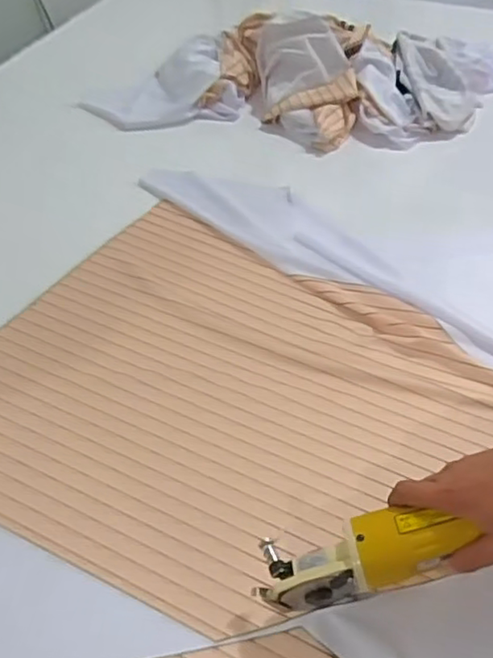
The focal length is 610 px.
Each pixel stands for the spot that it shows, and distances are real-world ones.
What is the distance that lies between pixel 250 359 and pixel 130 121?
62.9 cm

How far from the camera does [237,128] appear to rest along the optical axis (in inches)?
45.40

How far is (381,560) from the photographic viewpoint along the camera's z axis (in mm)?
456

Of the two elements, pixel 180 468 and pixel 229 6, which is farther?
pixel 229 6

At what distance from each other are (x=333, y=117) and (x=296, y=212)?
22.9 cm

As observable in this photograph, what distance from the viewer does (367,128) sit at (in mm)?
1061

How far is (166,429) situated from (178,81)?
30.41 inches

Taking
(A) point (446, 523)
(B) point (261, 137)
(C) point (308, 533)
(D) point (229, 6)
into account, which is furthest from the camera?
(D) point (229, 6)

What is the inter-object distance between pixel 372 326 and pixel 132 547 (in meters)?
0.370

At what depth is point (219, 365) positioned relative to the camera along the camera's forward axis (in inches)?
29.39

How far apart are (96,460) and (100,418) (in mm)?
54

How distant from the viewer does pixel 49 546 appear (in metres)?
0.618

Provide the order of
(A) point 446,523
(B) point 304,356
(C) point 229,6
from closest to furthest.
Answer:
(A) point 446,523, (B) point 304,356, (C) point 229,6

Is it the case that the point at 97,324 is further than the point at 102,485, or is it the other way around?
the point at 97,324

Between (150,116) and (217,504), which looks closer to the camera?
(217,504)

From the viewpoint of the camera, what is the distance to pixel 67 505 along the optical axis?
64.6cm

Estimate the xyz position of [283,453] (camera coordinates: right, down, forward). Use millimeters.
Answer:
(41, 135, 647)

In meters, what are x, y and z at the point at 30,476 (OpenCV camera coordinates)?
(-0.214, 0.157, 0.677)

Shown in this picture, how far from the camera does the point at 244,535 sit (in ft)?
1.922

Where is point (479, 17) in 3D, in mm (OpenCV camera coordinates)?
(561, -734, 1455)

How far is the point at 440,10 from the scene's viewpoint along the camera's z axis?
4.909ft

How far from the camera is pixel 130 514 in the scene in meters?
0.634

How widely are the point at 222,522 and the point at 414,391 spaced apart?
25.3 cm
